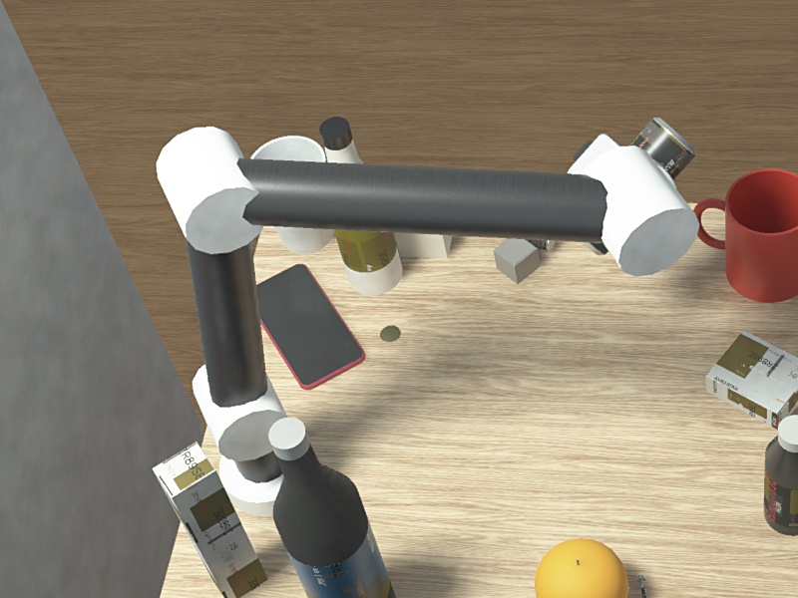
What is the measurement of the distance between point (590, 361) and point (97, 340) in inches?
25.21

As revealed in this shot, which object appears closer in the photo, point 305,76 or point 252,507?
point 252,507

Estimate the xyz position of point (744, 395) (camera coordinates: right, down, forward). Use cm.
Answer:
(33.3, 9.3, 154.3)

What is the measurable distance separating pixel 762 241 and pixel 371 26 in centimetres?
192.9

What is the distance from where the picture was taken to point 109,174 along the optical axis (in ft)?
10.609

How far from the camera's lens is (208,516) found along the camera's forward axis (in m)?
1.417

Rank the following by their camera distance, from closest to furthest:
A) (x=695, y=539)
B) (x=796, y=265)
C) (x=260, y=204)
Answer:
(x=260, y=204) → (x=695, y=539) → (x=796, y=265)

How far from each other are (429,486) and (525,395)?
0.140 m

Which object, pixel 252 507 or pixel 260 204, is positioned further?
pixel 252 507

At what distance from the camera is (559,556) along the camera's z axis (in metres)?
1.418

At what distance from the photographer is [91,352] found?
192.5cm

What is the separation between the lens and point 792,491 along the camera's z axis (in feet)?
4.639

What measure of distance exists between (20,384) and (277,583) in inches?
16.02

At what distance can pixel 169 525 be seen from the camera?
2.191 m

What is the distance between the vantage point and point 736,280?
5.383 ft

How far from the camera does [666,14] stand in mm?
3253

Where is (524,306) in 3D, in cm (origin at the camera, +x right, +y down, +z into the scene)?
(13.2, 0.8, 168.9)
